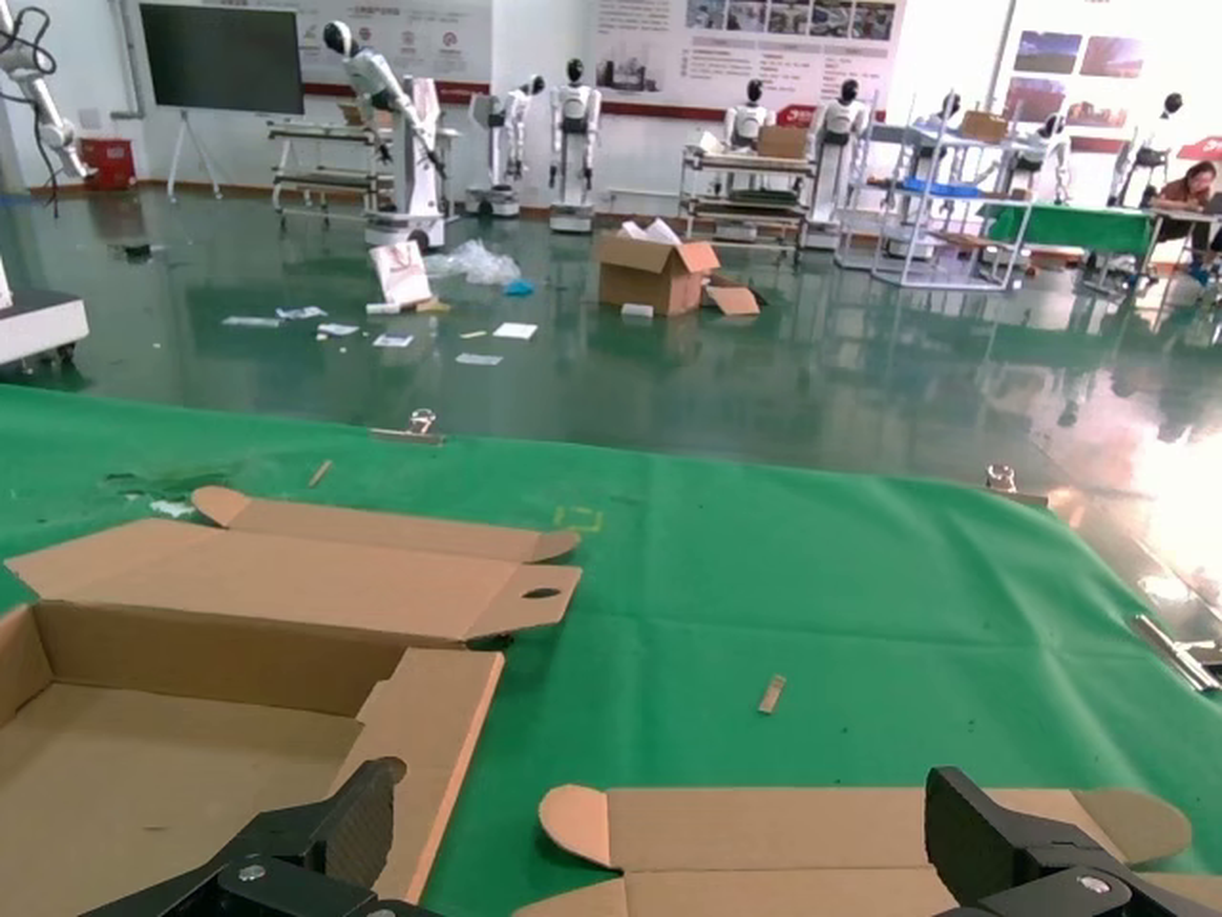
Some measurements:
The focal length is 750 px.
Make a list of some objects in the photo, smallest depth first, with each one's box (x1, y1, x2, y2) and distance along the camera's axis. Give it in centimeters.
open cardboard box: [517, 785, 1218, 917]; 34.0 cm
open cardboard box: [0, 489, 580, 917]; 40.4 cm
metal binder clip: [370, 409, 445, 445]; 78.0 cm
humanoid robot: [0, 0, 92, 365]; 261.6 cm
small cardboard scrap: [370, 241, 432, 306]; 389.1 cm
clear plastic bag: [424, 241, 521, 285]; 480.6 cm
humanoid robot: [976, 115, 1069, 204]; 481.0 cm
humanoid robot: [1107, 92, 1184, 206]; 483.0 cm
humanoid robot: [325, 21, 445, 250]; 494.6 cm
humanoid robot: [808, 78, 867, 250]; 513.7 cm
humanoid robot: [550, 59, 601, 233]; 563.0 cm
black display screen: [141, 4, 304, 115]; 565.8 cm
red box: [80, 139, 136, 191]; 575.2 cm
humanoid robot: [466, 75, 546, 218]; 577.8 cm

